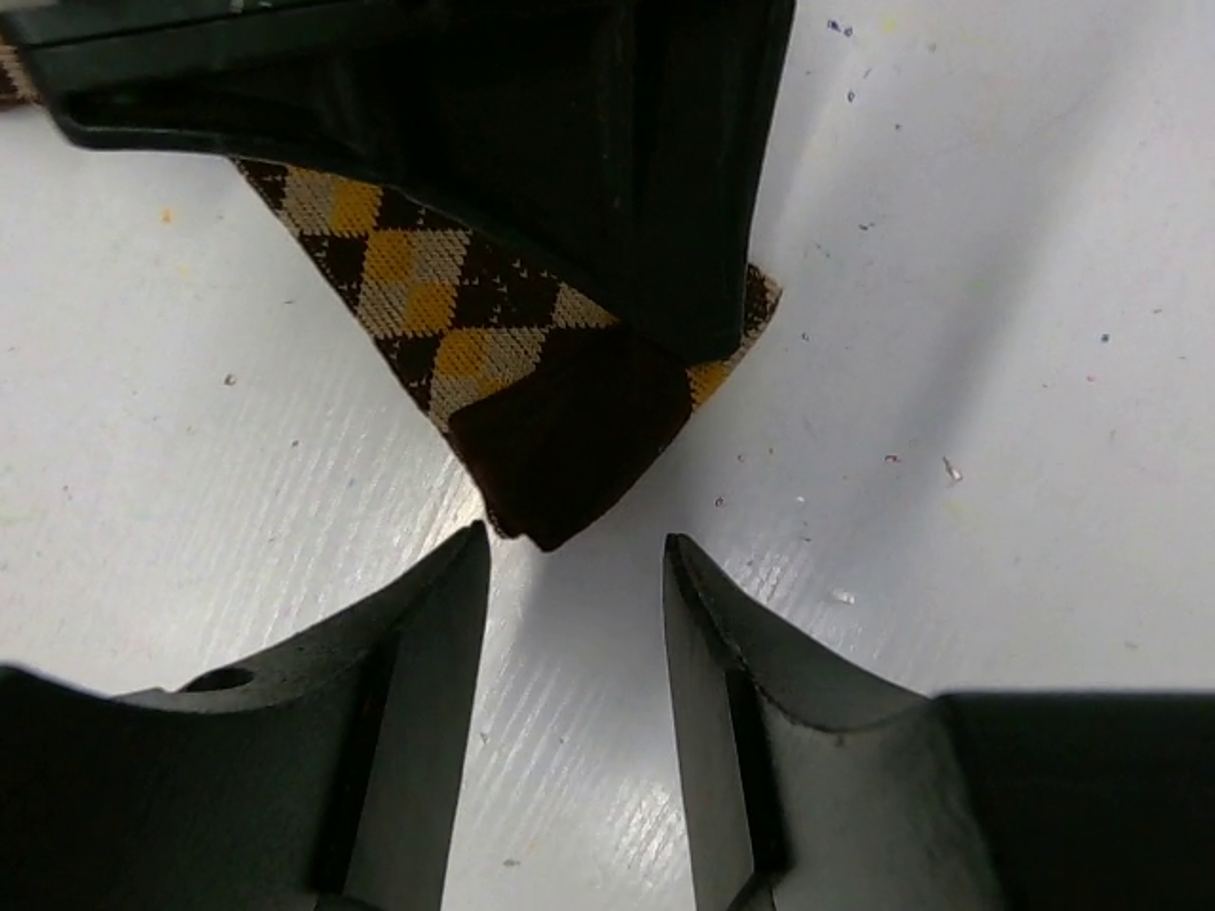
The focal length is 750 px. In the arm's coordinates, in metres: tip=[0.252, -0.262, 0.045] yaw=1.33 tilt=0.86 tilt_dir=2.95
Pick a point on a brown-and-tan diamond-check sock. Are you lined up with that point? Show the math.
Brown-and-tan diamond-check sock: pixel (555, 403)
Spot straight below the gripper: (587, 531)
Gap right in the picture ≈ -0.007 m
Gap up in the picture ≈ 0.030 m
Picture right, in the arm's axes = (cos(yaw), sin(yaw)) = (cos(1.33), sin(1.33)) = (0.238, 0.971)
Picture up, in the arm's axes = (-sin(yaw), cos(yaw)) = (-0.971, 0.238)
Move = gap right · picture right + gap up · picture up = -0.007 · (0.238, 0.971) + 0.030 · (-0.971, 0.238) = (-0.031, 0.000) m
New position = tip + move = (0.252, -0.262) + (-0.031, 0.000) = (0.221, -0.262) m
Length of the move = √((-0.031)² + 0.000²) = 0.031 m
Lined up (within 0.02 m)? 0.031 ≥ 0.02, so no
